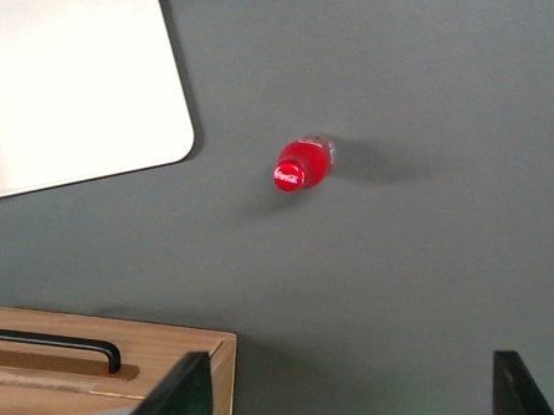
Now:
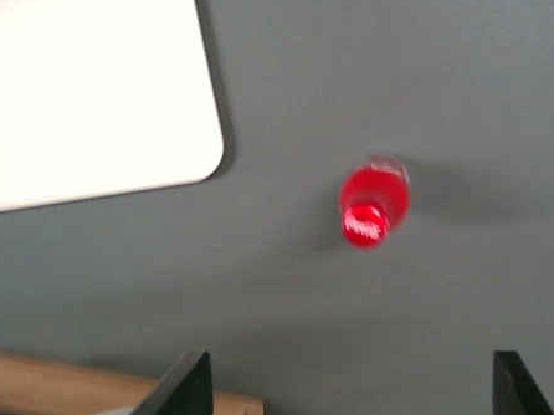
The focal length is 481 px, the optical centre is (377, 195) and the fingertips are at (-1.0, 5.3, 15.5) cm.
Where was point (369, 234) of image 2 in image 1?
[290, 184]
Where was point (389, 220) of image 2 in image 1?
[306, 173]
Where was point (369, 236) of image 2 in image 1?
[291, 185]
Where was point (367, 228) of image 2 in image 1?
[288, 177]
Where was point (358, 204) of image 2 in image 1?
[283, 163]
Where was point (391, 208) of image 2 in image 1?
[310, 166]
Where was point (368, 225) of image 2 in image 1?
[289, 176]
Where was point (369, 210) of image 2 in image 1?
[291, 167]
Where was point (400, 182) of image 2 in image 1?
[322, 151]
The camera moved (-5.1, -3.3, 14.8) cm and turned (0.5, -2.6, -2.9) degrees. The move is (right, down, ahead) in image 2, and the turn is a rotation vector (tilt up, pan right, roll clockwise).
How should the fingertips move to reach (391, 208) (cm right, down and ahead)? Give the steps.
In image 1: (310, 166)
Lens distortion: small
With the camera's turn undone = (310, 166) rotated by (-0.5, 2.6, 2.9) degrees = (334, 168)
Disparity in x = 334 − 391 = -57 px
Pixels from centre = 334 − 377 = -43 px
Depth = (focal length × move right − pixels from centre × move ahead) / disparity = (481 × (-5.1) − (-43) × 14.8) / (-57) = (-2453.1 − (-636.4)) / (-57) = -1816.7 / (-57) = 31.9 cm
Right of the camera = (x − centre x) × depth / focal length = (391 − 377) × 31.9 / 481 = 0.9 cm
Down from the camera = (y − centre y) × depth / focal length = (208 − 195) × 31.9 / 481 = 0.9 cm
From the fingertips = (right, down, depth) − fingertips = (0.9, 0.9, 31.9) − (-1.0, 5.3, 15.5) = (1.9, -4.4, 16.4) cm
Is that point where the fingertips would close? no
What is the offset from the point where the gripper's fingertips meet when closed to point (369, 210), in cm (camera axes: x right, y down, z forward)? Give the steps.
In image 1: (291, 167)
Lens distortion: small
With the camera's turn undone = (291, 167) rotated by (-0.5, 2.6, 2.9) degrees = (315, 168)
Disparity in x = 315 − 369 = -54 px
Pixels from centre = 315 − 377 = -62 px
Depth = (focal length × move right − pixels from centre × move ahead) / disparity = (481 × (-5.1) − (-62) × 14.8) / (-54) = (-2453.1 − (-917.6)) / (-54) = -1535.5 / (-54) = 28.4 cm
Right of the camera = (x − centre x) × depth / focal length = (369 − 377) × 28.4 / 481 = -0.5 cm
Down from the camera = (y − centre y) × depth / focal length = (210 − 195) × 28.4 / 481 = 0.9 cm
From the fingertips = (right, down, depth) − fingertips = (-0.5, 0.9, 28.4) − (-1.0, 5.3, 15.5) = (0.5, -4.4, 12.9) cm
Is that point where the fingertips would close? no
